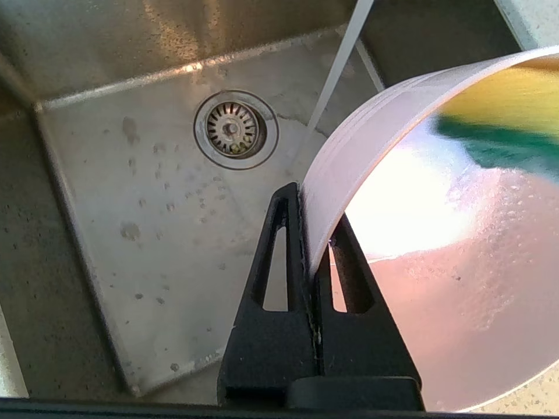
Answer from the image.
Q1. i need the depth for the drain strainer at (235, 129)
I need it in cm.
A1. Its depth is about 51.8 cm.

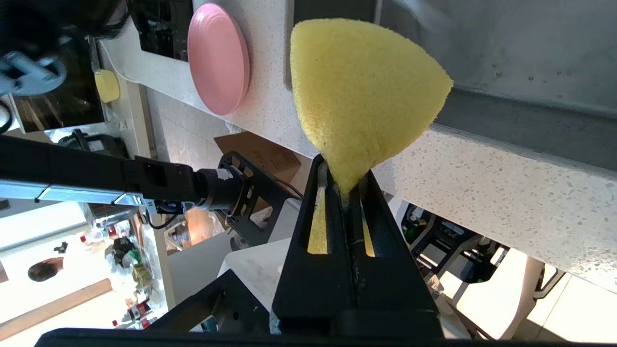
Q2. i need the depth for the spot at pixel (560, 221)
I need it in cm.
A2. Its depth is about 28.7 cm.

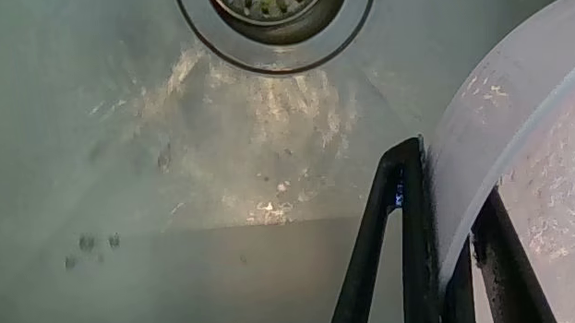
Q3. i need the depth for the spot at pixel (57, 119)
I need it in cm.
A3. Its depth is about 33.6 cm.

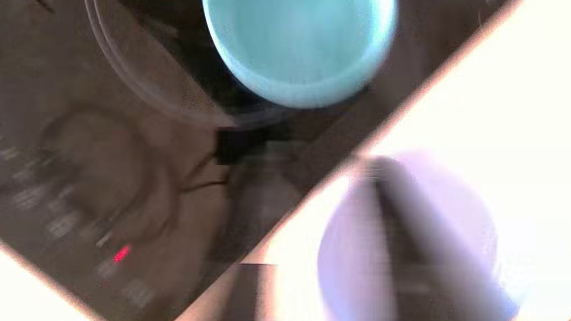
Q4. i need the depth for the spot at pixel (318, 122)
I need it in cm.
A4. Its depth is about 29.3 cm.

